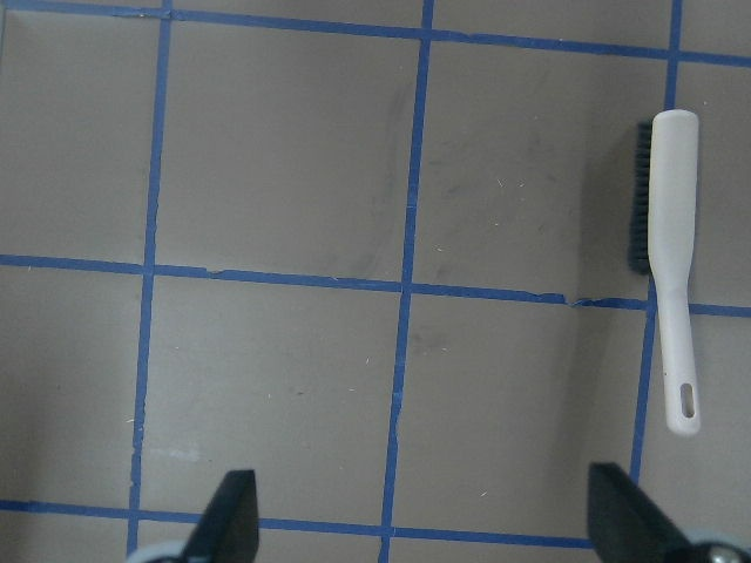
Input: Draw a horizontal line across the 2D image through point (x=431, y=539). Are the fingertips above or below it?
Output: above
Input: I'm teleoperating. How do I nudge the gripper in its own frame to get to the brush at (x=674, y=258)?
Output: right 9.4 inches / up 1.8 inches / forward 12.3 inches
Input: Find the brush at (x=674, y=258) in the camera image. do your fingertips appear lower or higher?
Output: lower
